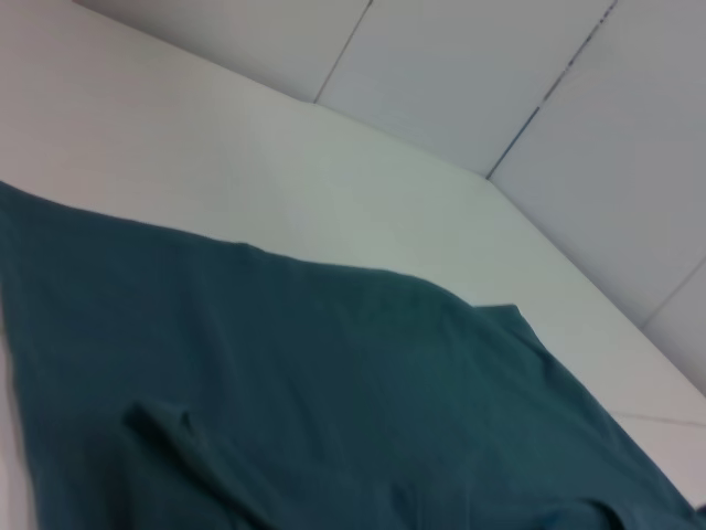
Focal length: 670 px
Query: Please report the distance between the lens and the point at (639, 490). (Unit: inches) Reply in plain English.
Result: From the viewpoint of this photo, the point at (639, 490) is 21 in away.
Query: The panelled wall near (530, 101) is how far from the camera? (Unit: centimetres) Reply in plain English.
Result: In this image, the depth of the panelled wall near (530, 101) is roughly 112 cm.
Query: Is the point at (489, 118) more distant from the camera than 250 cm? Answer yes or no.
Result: no
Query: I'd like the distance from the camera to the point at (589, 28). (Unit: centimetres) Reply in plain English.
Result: In this image, the depth of the point at (589, 28) is roughly 107 cm.
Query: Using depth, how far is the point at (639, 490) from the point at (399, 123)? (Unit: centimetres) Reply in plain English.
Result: As the crow flies, the point at (639, 490) to the point at (399, 123) is 66 cm.
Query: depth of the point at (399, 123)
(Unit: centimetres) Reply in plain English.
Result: Along the camera's viewing axis, the point at (399, 123) is 104 cm out.
